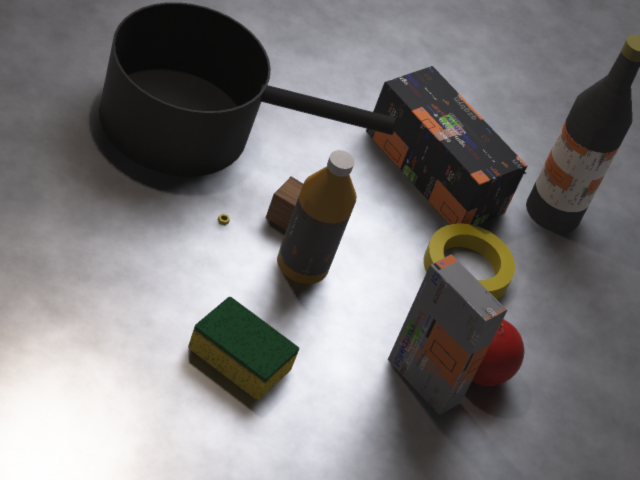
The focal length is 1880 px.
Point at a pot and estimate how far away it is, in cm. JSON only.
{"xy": [200, 78], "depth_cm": 247.5}
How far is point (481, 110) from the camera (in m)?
2.585
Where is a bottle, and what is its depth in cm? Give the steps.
Position in the image: (319, 221)
Endpoints: (295, 207), (346, 225)
Size in pixels = √((346 − 295)² + (225 − 207)²) = 54 px
Real size ≈ 6.4 cm
Depth = focal length × real size ÷ size in pixels = 1880 × 6.4 ÷ 54 = 222.8 cm
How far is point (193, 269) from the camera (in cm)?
224.8
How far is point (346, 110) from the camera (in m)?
2.309
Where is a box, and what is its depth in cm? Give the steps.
Position in the image: (446, 334)
Endpoints: (407, 315), (484, 353)
Size in pixels = √((484 − 407)² + (353 − 315)²) = 86 px
Real size ≈ 10.3 cm
Depth = focal length × real size ÷ size in pixels = 1880 × 10.3 ÷ 86 = 225.2 cm
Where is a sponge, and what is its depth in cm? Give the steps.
Position in the image: (243, 347)
Endpoints: (203, 318), (282, 377)
Size in pixels = √((282 − 203)² + (377 − 318)²) = 99 px
Real size ≈ 11.2 cm
Depth = focal length × real size ÷ size in pixels = 1880 × 11.2 ÷ 99 = 212.7 cm
